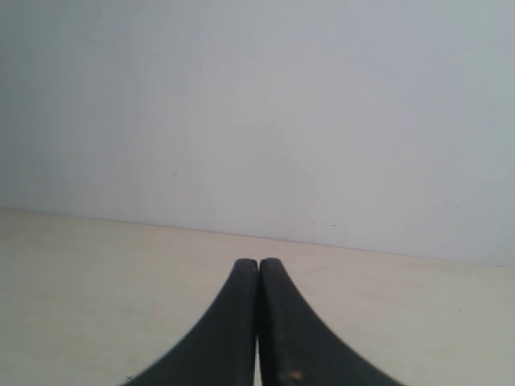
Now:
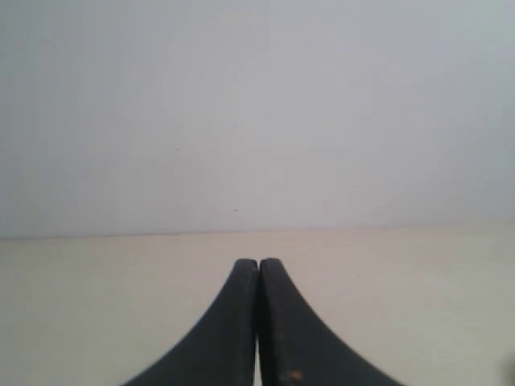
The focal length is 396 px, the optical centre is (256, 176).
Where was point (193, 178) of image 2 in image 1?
[294, 188]
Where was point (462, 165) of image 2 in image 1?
out of view
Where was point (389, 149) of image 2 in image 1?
[511, 183]
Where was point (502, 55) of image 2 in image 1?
out of view
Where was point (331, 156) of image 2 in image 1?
[443, 183]
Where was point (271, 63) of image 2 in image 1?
[388, 83]
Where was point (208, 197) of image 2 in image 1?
[306, 208]
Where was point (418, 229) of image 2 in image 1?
out of view
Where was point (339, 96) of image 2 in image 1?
[459, 121]
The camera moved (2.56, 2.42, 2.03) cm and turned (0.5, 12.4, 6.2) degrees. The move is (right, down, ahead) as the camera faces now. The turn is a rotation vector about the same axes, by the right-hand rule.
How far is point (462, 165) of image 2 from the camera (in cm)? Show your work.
In image 1: out of view, so can't triangulate
Estimated depth ~ 62.6 cm
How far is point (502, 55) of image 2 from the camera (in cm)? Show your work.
In image 1: out of view, so can't triangulate
Estimated depth ~ 56.9 cm
